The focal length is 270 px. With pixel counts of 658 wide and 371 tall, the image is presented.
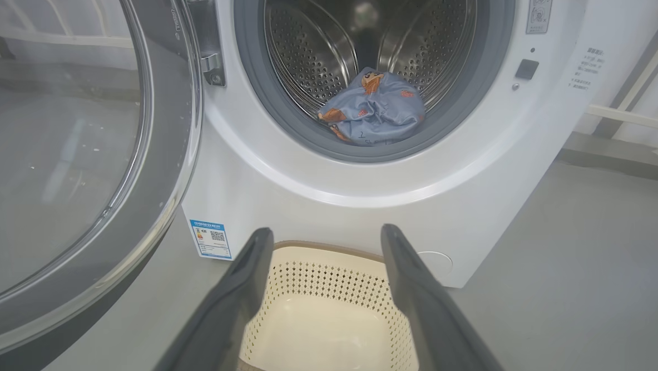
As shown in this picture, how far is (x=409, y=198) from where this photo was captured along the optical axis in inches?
18.31

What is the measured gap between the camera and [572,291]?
641 millimetres

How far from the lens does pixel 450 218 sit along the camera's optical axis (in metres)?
0.482

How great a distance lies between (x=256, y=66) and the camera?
1.230 ft

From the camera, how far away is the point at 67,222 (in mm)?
234

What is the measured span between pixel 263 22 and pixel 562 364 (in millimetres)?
806

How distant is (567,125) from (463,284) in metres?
0.388

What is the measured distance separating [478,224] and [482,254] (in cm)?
8.8

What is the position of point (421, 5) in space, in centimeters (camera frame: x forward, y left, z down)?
(60.3, -21.1, -40.9)

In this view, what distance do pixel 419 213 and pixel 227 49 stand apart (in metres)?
0.393

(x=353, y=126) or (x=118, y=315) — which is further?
(x=118, y=315)

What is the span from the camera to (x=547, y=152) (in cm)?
38.8

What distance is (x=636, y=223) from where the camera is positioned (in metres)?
0.880

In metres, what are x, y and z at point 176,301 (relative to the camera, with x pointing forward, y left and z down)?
(0.555, 0.312, 0.237)

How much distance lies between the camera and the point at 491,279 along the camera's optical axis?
2.138 feet

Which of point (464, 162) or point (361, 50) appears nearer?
point (464, 162)

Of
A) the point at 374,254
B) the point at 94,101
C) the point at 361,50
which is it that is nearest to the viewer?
the point at 94,101

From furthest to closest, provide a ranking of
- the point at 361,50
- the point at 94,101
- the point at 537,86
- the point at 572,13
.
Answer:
1. the point at 361,50
2. the point at 537,86
3. the point at 572,13
4. the point at 94,101

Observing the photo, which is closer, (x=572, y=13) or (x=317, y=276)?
(x=572, y=13)

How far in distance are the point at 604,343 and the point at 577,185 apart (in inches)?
28.14

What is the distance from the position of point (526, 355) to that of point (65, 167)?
0.766m

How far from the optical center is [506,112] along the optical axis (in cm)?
37.6

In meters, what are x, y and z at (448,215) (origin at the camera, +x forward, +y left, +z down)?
(0.477, -0.209, 0.052)
